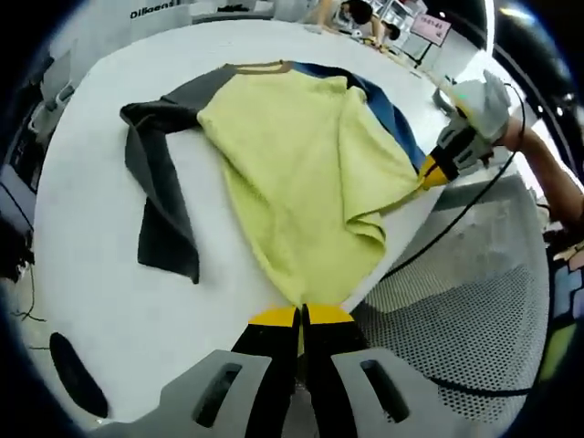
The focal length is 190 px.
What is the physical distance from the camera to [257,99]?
23.4 cm

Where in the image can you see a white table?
[91,274]

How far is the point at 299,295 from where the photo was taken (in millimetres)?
145

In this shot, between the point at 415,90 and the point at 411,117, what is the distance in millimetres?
405

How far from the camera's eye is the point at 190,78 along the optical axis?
0.23m

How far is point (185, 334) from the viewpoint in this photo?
11.3cm

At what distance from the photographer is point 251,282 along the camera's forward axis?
0.473 ft

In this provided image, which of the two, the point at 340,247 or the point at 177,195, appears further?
the point at 340,247

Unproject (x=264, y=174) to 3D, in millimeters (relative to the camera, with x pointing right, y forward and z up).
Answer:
(-30, 180, 42)

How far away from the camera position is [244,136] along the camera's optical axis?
7.66 inches

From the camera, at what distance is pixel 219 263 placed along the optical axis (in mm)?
143

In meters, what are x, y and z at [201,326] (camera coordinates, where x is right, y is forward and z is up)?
(-0.073, 0.120, -0.083)

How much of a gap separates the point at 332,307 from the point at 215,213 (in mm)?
122

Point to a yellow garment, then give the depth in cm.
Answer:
(301, 164), 19.9 cm

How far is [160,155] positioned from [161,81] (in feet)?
0.73

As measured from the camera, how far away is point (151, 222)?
0.440 feet

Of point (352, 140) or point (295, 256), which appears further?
point (352, 140)

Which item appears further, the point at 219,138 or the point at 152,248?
the point at 219,138

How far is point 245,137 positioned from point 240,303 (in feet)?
0.55
